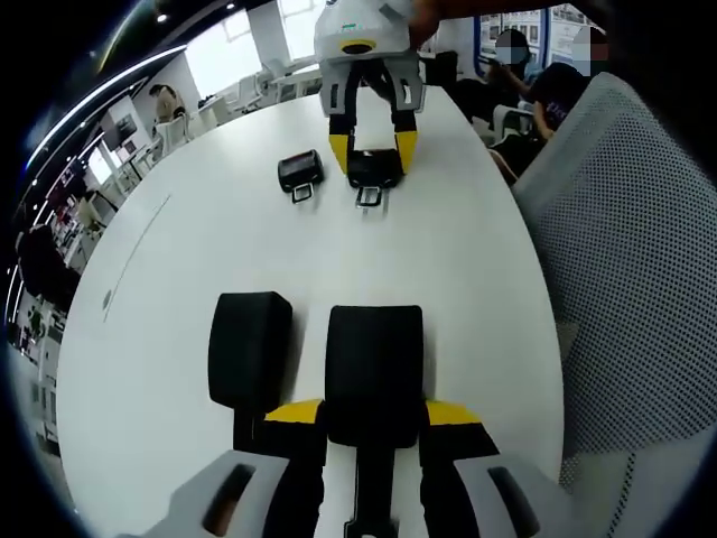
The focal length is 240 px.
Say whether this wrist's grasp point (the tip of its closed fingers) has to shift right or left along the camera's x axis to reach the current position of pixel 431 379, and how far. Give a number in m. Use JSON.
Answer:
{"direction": "right", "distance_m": 0.034}

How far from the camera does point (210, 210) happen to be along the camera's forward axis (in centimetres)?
24.9

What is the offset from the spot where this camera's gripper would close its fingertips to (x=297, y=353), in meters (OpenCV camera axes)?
(-0.051, -0.014, 0.033)

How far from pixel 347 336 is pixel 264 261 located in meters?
0.117

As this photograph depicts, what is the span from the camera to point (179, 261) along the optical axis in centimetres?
21.1

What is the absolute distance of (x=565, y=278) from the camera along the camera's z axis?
160 millimetres

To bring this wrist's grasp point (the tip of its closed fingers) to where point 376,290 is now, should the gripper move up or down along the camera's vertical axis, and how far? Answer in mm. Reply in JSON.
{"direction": "up", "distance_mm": 55}

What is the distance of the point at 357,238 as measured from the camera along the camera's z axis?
0.191m

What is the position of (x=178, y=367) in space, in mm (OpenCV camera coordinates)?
(-165, 70, 149)

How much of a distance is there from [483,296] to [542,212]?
130mm

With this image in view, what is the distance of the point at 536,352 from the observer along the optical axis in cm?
13.0

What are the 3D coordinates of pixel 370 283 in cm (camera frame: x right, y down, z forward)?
(0.1, -0.2, 17.0)

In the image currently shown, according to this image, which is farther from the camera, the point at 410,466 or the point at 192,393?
the point at 192,393

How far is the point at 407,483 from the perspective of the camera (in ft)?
0.335

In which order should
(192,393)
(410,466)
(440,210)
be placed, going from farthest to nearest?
(440,210) > (192,393) > (410,466)

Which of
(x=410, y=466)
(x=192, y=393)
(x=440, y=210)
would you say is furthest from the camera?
(x=440, y=210)

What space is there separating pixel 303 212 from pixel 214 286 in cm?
11.0

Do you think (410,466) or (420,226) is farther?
(420,226)

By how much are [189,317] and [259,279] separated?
8.2 centimetres

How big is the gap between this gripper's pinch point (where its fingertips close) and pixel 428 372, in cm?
3.8

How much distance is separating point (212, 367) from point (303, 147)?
30.7cm

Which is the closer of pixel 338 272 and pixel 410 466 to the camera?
pixel 410 466

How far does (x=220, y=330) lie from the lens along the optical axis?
0.427ft

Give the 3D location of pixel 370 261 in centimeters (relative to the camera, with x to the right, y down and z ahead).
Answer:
(0.1, -1.8, 17.9)

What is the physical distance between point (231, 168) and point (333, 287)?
0.299 meters

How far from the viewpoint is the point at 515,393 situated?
0.119m

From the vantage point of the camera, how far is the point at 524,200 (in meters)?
0.205
